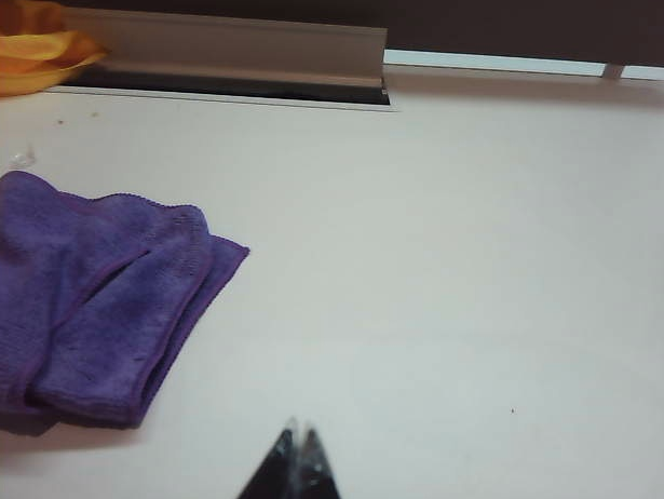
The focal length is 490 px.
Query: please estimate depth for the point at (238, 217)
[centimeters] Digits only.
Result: 35.8
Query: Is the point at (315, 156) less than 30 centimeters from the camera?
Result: Nope.
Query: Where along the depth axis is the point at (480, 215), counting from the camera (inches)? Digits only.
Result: 14.8
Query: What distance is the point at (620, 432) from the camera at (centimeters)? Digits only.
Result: 23.4
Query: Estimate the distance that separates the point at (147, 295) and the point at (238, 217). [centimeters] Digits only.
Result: 10.2
